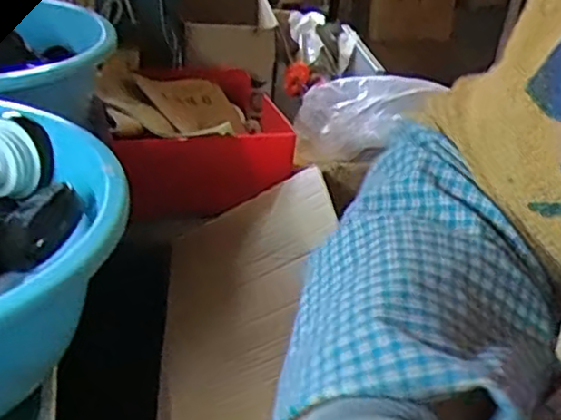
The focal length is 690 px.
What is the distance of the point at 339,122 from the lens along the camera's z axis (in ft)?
3.72

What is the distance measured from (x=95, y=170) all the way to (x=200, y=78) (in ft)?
1.95

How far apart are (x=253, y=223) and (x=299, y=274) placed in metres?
0.15

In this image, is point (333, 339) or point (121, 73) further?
point (121, 73)

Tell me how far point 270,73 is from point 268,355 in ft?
2.89

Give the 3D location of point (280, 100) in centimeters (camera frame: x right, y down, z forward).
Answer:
(0.1, -21.6, 135.3)

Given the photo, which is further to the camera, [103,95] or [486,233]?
[103,95]

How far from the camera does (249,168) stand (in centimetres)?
102.6

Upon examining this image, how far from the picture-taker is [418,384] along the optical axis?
0.21m

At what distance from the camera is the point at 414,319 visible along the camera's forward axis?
23.8 centimetres

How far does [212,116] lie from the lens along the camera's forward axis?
1074mm

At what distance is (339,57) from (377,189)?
126.1 centimetres

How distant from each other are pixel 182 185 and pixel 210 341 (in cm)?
35.2

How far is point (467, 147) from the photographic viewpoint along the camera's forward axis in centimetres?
31.7

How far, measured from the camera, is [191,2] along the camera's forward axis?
1227 millimetres

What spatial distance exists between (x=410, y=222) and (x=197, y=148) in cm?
66.0

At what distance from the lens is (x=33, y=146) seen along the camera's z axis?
583mm

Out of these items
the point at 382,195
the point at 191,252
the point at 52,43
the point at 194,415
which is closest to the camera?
the point at 382,195

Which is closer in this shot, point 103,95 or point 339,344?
point 339,344

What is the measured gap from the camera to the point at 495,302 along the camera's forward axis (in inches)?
10.63

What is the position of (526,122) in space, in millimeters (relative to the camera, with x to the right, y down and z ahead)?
(99, -35, 278)

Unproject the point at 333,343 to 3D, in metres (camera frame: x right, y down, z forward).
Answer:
(0.018, 0.046, 0.240)

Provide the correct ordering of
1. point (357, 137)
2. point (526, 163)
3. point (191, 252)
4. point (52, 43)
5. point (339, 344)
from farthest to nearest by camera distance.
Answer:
point (357, 137), point (52, 43), point (191, 252), point (526, 163), point (339, 344)
